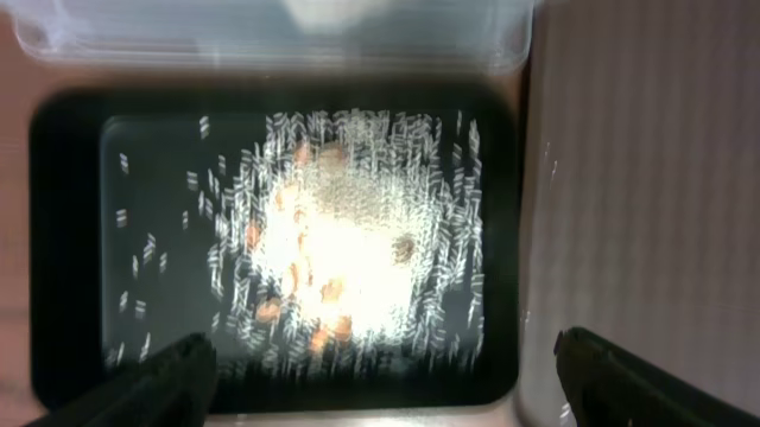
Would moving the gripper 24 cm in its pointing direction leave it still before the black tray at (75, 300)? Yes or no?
No.

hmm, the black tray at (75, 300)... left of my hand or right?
Should be left.

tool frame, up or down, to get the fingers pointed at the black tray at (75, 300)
You'd move down.

